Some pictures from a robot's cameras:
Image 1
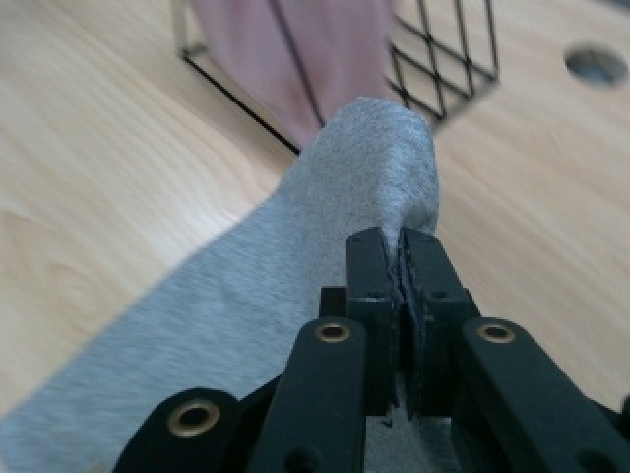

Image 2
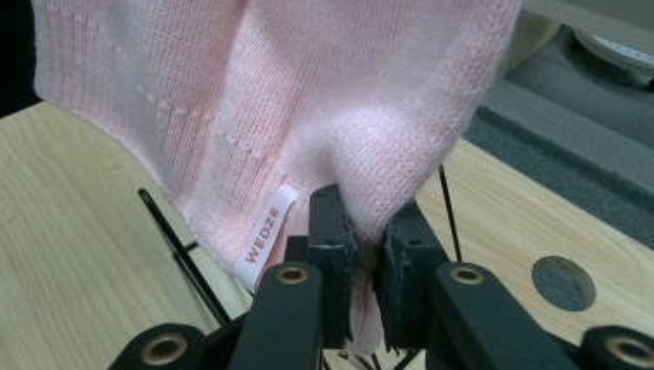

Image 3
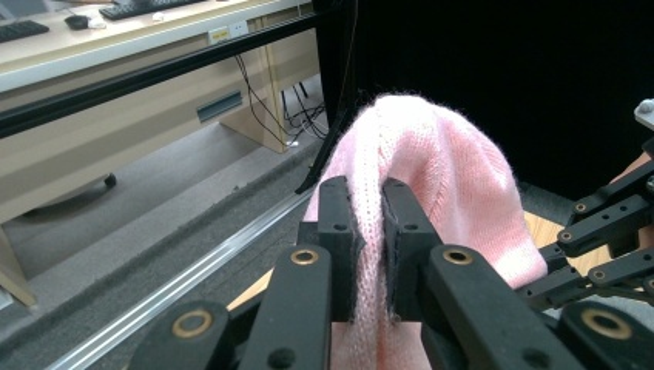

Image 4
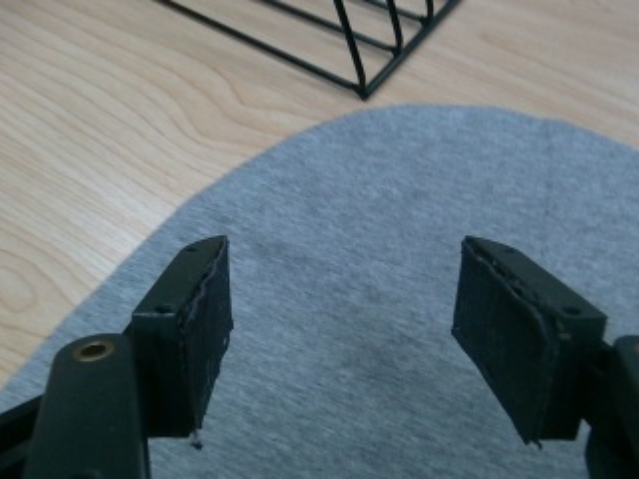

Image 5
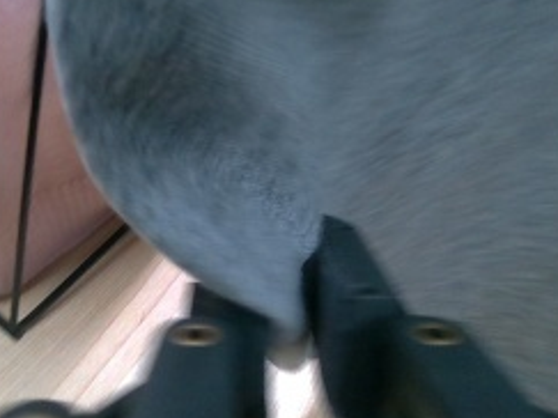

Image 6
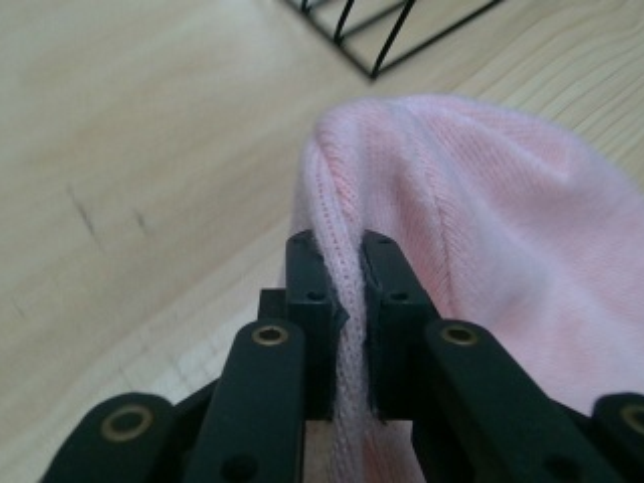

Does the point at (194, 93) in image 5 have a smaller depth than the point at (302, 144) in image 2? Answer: Yep.
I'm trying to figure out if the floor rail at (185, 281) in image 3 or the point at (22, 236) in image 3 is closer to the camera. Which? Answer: floor rail at (185, 281) in image 3
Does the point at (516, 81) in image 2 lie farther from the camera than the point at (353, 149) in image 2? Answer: Yep.
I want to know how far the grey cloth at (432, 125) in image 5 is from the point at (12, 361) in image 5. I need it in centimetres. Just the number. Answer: 19.8
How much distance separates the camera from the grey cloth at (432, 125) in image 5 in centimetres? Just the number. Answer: 12.5
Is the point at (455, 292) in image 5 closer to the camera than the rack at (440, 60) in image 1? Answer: Yep.
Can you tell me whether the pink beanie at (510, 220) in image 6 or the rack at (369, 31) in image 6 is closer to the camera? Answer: pink beanie
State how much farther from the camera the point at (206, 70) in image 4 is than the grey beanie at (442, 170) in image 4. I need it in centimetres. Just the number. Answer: 3.6
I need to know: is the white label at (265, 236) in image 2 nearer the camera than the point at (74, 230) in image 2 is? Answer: Yep.
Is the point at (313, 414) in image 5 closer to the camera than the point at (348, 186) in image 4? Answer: Nope.
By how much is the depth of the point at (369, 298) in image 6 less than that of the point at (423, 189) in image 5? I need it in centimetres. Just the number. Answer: 4.7
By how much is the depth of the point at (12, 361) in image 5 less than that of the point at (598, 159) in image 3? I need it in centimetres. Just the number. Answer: 89.7
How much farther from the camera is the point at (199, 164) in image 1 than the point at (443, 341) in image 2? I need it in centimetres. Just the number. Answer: 22.1
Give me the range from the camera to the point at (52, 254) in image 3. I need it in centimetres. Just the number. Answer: 128.2
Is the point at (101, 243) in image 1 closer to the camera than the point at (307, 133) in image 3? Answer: Yep.
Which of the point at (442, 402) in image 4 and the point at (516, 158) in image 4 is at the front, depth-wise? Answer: point at (442, 402) in image 4
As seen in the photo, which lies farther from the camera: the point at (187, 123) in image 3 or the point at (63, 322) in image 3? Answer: point at (187, 123) in image 3
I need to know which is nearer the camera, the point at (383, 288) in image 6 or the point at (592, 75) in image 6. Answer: point at (383, 288) in image 6
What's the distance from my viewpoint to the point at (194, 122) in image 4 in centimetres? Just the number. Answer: 19.2
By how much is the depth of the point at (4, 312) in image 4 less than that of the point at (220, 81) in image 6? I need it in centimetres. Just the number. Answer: 8.5
